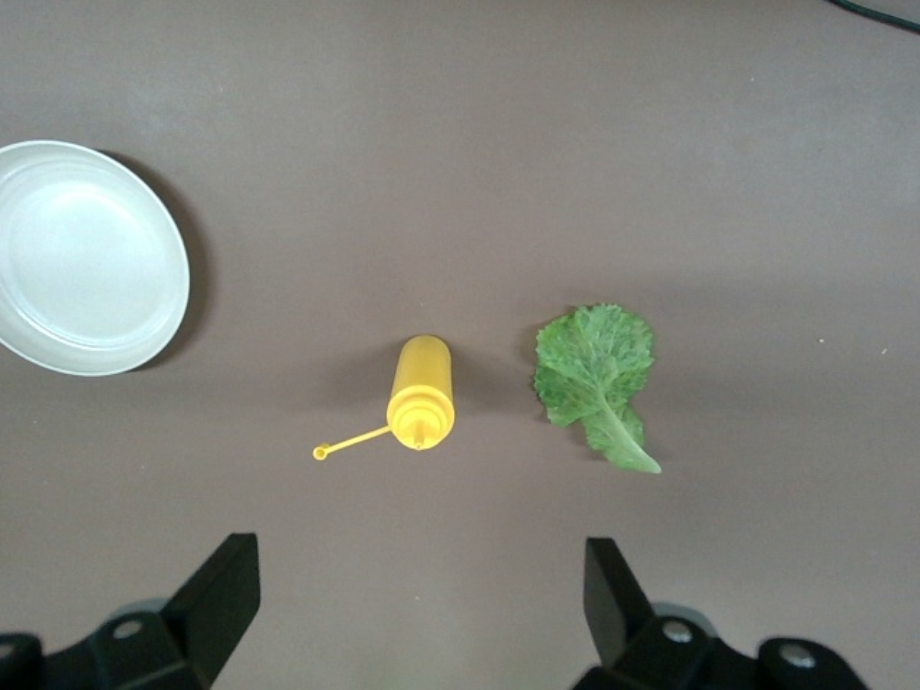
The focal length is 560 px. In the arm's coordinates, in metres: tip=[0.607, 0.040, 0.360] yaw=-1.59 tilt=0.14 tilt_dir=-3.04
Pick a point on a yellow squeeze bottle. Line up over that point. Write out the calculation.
Yellow squeeze bottle: at (420, 410)
Going straight down, the gripper lands at: (440, 314)
Gap right in the picture: about -0.013 m
Gap up in the picture: about -0.035 m
Picture right, in the arm's axes = (cos(yaw), sin(yaw)) = (cos(-1.59), sin(-1.59)) = (-0.019, -1.000)
Picture up, in the arm's axes = (-sin(yaw), cos(yaw)) = (1.000, -0.019)
Move = gap right * picture right + gap up * picture up = -0.013 * (-0.019, -1.000) + (-0.035) * (1.000, -0.019) = (-0.035, 0.014) m
Goal = tip + move = (0.607, 0.040) + (-0.035, 0.014) = (0.572, 0.054) m
Length of the move = sqrt((-0.035)^2 + 0.014^2) = 0.038 m
Lined up before the move (within 0.02 m)? 0.038 >= 0.02, so no
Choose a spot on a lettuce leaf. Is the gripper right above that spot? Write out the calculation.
Lettuce leaf: at (595, 358)
Going straight down, the gripper lands at: (440, 314)
Gap right in the picture: about 0.140 m
Gap up in the picture: about -0.038 m
Picture right, in the arm's axes = (cos(yaw), sin(yaw)) = (cos(-1.59), sin(-1.59)) = (-0.019, -1.000)
Picture up, in the arm's axes = (-sin(yaw), cos(yaw)) = (1.000, -0.019)
Move = gap right * picture right + gap up * picture up = 0.140 * (-0.019, -1.000) + (-0.038) * (1.000, -0.019) = (-0.041, -0.139) m
Goal = tip + move = (0.607, 0.040) + (-0.041, -0.139) = (0.566, -0.099) m
Length of the move = sqrt((-0.041)^2 + (-0.139)^2) = 0.145 m
Lined up (within 0.02 m)? 0.145 >= 0.02, so no
